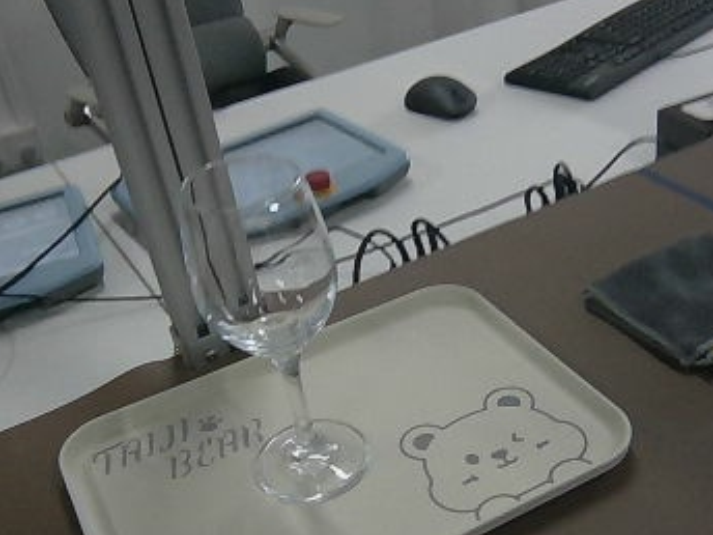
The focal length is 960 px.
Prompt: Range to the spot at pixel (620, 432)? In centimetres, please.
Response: Maybe 56.0cm.

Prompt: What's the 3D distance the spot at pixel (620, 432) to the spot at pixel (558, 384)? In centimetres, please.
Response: Somewhere around 6.3cm.

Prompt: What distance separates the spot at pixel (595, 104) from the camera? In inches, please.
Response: About 48.7in.

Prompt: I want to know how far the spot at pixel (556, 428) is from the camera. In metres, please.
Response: 0.579m.

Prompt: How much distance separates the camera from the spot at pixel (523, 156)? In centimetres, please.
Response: 113.5cm.

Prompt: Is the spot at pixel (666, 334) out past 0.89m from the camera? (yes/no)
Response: No.

